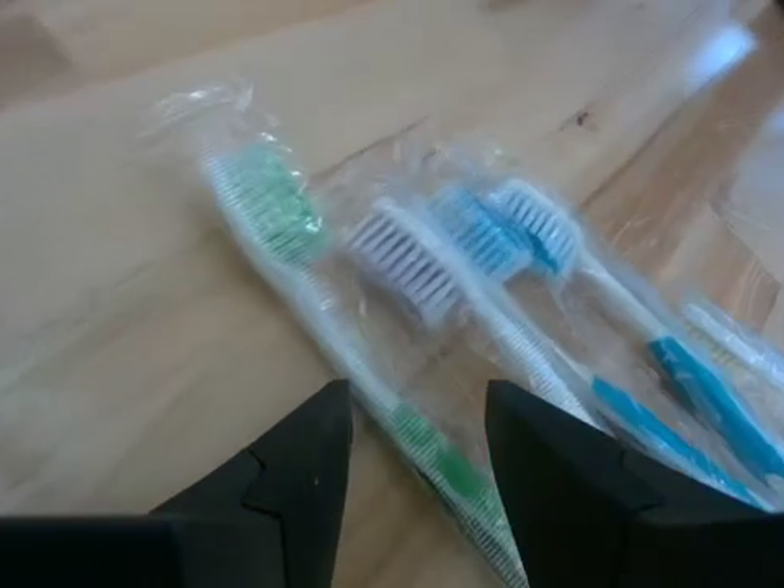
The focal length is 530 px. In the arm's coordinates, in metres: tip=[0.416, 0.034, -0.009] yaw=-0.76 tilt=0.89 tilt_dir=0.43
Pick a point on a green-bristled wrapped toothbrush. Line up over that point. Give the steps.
Green-bristled wrapped toothbrush: pixel (319, 320)
Spot straight below the gripper: (421, 392)
Offset right in the picture ≈ -0.022 m
Offset up in the picture ≈ 0.012 m
Picture right, in the arm's axes = (cos(yaw), sin(yaw)) = (cos(-0.76), sin(-0.76)) = (0.725, -0.689)
Picture up, in the arm's axes = (-sin(yaw), cos(yaw)) = (0.689, 0.725)
Move = offset right × picture right + offset up × picture up = -0.022 × (0.725, -0.689) + 0.012 × (0.689, 0.725) = (-0.008, 0.024) m
Target = tip + move = (0.416, 0.034) + (-0.008, 0.024) = (0.408, 0.058) m
Length of the move = √((-0.008)² + 0.024²) = 0.025 m
Lined up before moving (within 0.02 m)? 0.025 ≥ 0.02, so no
